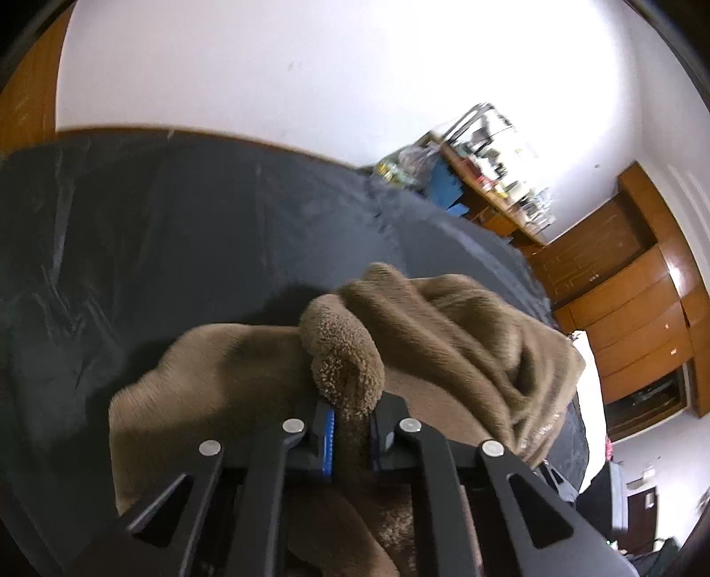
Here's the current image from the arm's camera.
[request] depth from camera for the dark bed cover at (178, 231)
1) 316 mm
2) 162 mm
[reply] 2
[request] How far away does the spot at (293, 98) sit from the point where this was shot?
1) 1084 mm
2) 2254 mm
3) 4686 mm
[reply] 1
[request] Which one is more distant from the lens: the spot at (440, 359) or the spot at (331, 341)?
1) the spot at (440, 359)
2) the spot at (331, 341)
[reply] 1
[request] Check which of the spot at (423, 441) and the spot at (542, 134) is farther from the camera.
1) the spot at (423, 441)
2) the spot at (542, 134)
[reply] 2
[request] Tell me if the spot at (317, 121) is nearer to the camera than 600 mm.
1) Yes
2) No
[reply] 2
